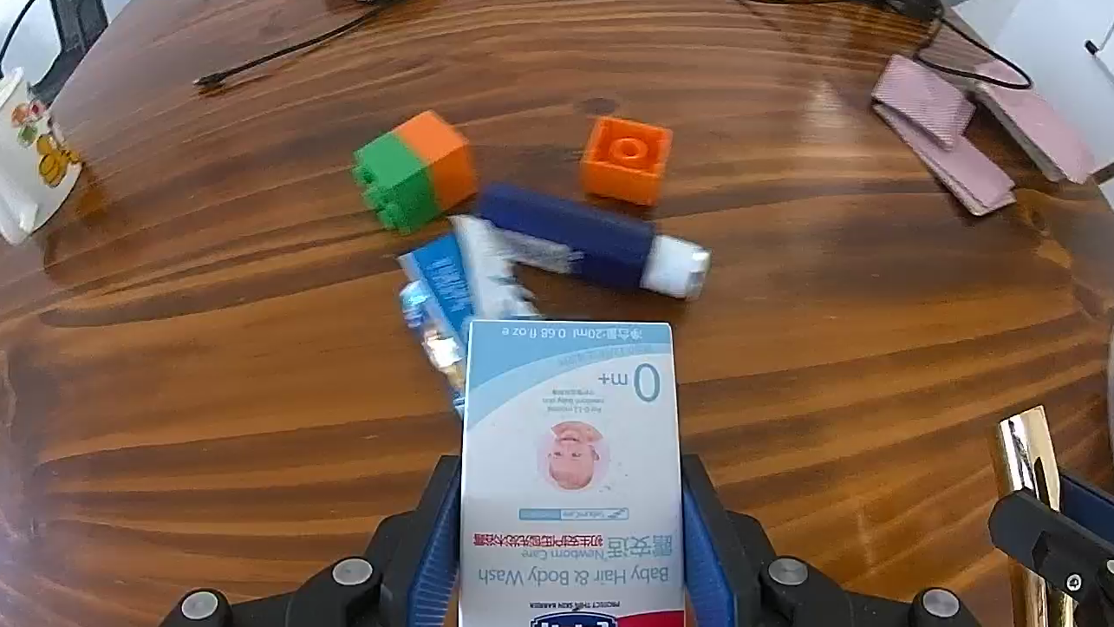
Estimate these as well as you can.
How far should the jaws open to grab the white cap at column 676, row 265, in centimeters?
2.1 cm
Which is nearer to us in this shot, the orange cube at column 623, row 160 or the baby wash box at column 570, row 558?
the baby wash box
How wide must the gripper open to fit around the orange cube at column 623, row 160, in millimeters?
34 mm
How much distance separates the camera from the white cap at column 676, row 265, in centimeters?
18.4 cm
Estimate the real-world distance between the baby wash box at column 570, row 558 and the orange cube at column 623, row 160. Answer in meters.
0.166 m
